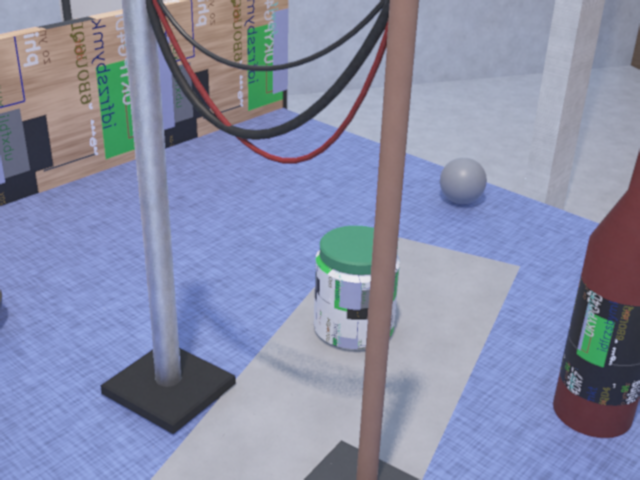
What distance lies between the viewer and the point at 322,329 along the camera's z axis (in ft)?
2.871

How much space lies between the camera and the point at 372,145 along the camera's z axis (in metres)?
1.357

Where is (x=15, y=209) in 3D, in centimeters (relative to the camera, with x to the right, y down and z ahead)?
(-41.9, -4.2, 112.8)

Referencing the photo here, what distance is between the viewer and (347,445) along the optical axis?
0.730m

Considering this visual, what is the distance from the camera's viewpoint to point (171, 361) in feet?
2.554

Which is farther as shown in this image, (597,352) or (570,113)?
(570,113)

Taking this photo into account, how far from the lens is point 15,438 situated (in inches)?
29.39

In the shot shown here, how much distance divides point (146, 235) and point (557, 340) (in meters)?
0.467

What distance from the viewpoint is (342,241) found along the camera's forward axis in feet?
2.808

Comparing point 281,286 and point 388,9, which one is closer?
point 388,9

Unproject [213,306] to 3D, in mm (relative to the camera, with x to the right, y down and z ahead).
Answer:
(-122, 76, 938)

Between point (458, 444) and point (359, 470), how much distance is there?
0.122 meters

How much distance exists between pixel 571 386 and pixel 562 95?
2.055 meters

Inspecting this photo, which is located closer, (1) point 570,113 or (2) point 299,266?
(2) point 299,266

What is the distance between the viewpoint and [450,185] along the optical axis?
1147 millimetres

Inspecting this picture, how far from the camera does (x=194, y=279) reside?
38.85 inches

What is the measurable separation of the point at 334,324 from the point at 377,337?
0.254 meters

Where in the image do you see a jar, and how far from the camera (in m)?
(345, 286), 0.830 m
